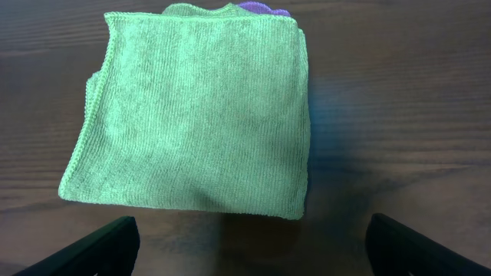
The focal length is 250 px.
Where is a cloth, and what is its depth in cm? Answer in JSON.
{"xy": [195, 137], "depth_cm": 15.8}
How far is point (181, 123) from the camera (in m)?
0.162
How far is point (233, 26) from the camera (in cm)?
16.3
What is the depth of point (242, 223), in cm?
17.3
